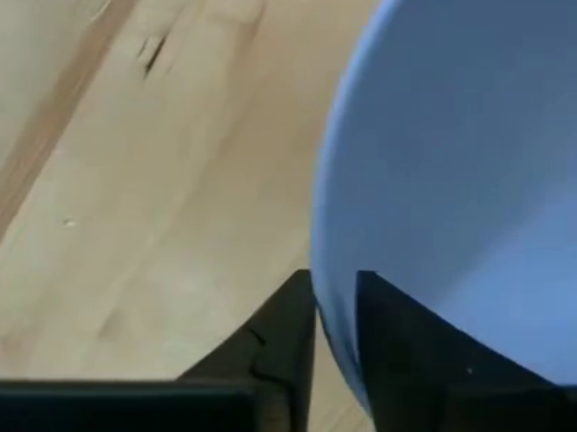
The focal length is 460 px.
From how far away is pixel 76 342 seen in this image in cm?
16.8

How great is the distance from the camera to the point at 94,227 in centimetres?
15.7

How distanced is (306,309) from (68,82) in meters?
0.111

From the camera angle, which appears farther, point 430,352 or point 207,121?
point 207,121

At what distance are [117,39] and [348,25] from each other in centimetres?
7.3

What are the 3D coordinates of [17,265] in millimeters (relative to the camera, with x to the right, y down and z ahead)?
(-93, 17, 158)

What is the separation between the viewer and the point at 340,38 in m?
0.147

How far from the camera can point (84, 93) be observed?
145 millimetres

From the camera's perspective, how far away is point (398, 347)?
0.071 meters

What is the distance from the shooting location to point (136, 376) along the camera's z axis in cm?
17.5

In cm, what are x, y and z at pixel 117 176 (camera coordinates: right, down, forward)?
(-5.7, -1.3, 15.3)

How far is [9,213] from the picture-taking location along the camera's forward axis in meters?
0.153

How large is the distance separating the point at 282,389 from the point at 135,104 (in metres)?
0.117

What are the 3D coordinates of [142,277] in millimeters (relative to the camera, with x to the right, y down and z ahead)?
(-52, 22, 163)

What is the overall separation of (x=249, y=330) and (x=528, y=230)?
9.7 cm

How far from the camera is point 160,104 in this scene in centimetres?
14.8

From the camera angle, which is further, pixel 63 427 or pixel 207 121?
pixel 207 121

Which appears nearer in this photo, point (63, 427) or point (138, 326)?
point (63, 427)

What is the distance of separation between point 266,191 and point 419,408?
0.345 ft

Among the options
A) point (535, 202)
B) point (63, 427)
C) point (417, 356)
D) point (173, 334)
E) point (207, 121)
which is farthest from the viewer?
point (173, 334)

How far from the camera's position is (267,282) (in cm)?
16.8

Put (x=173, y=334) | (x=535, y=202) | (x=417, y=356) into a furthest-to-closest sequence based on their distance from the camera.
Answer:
(x=173, y=334), (x=535, y=202), (x=417, y=356)

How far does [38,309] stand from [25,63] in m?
0.084
